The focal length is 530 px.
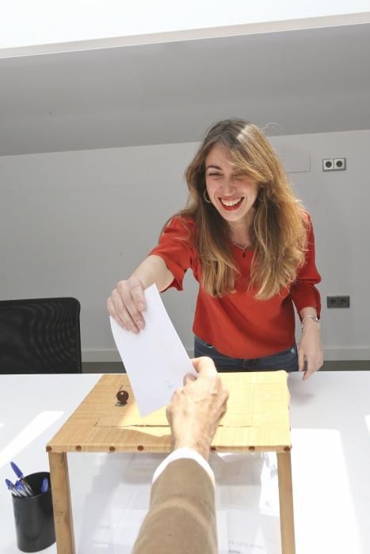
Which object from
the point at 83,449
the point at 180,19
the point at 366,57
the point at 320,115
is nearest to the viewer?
the point at 83,449

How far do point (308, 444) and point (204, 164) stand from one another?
0.89 metres

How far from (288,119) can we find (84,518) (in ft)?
11.3

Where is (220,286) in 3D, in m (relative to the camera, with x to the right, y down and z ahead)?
(0.11, 0.03, 1.66)

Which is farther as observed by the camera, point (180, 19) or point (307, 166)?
point (307, 166)

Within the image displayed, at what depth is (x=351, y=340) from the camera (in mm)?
4293

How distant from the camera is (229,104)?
3.65m

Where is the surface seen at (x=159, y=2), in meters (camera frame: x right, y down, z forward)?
(-0.10, -1.09, 2.10)

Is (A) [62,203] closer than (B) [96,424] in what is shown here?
No

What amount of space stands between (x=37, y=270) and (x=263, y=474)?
3982 millimetres

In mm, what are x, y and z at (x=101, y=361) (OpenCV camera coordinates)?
(-728, 731, 4594)

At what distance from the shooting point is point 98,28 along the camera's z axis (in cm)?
212

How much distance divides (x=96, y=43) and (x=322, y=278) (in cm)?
266

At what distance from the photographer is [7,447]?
1276mm

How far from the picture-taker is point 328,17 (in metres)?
2.03

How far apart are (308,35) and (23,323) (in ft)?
7.02

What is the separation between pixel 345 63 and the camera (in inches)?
125

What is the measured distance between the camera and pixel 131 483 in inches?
35.3

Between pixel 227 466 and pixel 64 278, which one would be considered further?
pixel 64 278

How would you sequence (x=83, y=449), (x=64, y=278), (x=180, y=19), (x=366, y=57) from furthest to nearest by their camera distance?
(x=64, y=278) > (x=366, y=57) > (x=180, y=19) > (x=83, y=449)

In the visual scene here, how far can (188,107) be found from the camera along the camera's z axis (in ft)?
12.1

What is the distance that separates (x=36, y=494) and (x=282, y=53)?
9.36ft

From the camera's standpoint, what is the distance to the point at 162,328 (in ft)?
3.21
